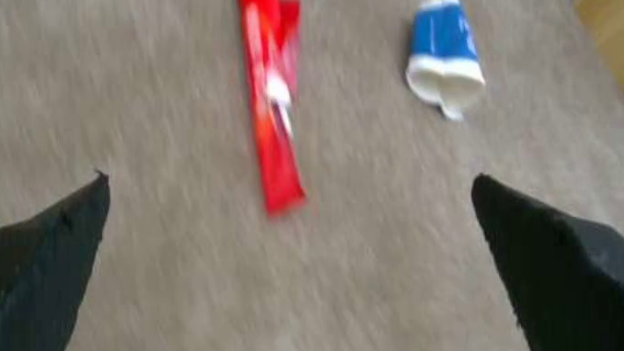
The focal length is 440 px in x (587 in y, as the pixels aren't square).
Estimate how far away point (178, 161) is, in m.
0.378
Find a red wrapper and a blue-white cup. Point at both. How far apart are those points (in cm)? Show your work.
Red wrapper: at (271, 85), depth ≈ 43.8 cm
Blue-white cup: at (445, 51), depth ≈ 55.0 cm
Difference in the image plane ≈ 22.6 cm
Depth difference = 55.0 - 43.8 = 11.2 cm
Straight-line distance = √(difference in the image plane² + depth difference²) = √(22.6² + 11.2²) = 25.2 cm
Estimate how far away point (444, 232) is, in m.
0.505
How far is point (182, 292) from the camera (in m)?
0.340
